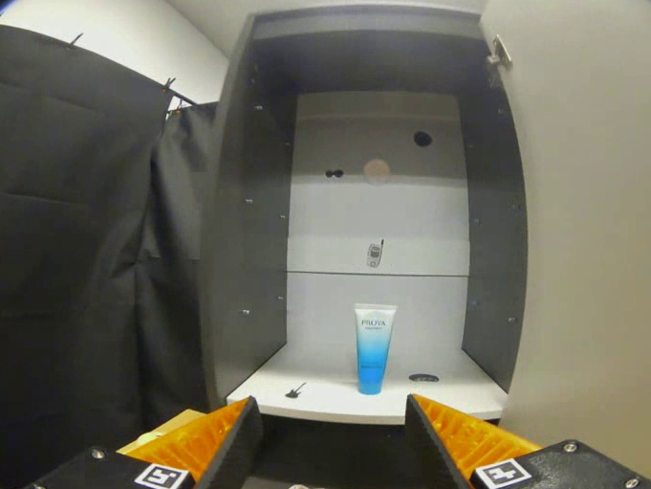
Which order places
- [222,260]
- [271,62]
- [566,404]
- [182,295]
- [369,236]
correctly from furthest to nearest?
[182,295], [369,236], [271,62], [222,260], [566,404]

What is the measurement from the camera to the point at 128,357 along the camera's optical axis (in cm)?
77.2

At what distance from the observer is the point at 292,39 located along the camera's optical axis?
1.262ft

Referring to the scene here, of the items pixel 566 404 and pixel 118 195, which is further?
pixel 118 195

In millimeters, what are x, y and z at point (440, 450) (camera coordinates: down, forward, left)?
(84, 84, -41)

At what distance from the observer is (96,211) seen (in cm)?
78.6

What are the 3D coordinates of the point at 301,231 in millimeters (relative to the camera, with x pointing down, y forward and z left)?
(-30, 607, 46)

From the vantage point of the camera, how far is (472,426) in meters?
0.096

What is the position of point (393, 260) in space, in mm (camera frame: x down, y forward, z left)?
(34, 574, -126)

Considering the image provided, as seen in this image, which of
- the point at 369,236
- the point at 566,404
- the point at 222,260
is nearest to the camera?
the point at 566,404

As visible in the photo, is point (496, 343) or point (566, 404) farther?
point (496, 343)

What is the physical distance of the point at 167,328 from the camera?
0.828m

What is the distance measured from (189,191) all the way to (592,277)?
3.511 ft

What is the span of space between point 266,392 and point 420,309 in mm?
340

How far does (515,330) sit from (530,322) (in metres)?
0.056

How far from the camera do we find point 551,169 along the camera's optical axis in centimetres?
24.7

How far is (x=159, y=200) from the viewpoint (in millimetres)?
959

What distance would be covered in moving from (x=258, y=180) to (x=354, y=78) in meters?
0.322

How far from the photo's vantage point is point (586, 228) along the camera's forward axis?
195mm

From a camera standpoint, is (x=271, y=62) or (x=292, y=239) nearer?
(x=271, y=62)

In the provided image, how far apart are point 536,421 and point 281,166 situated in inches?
22.73

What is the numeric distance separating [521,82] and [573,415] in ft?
1.336

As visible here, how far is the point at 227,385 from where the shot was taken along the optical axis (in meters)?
0.327
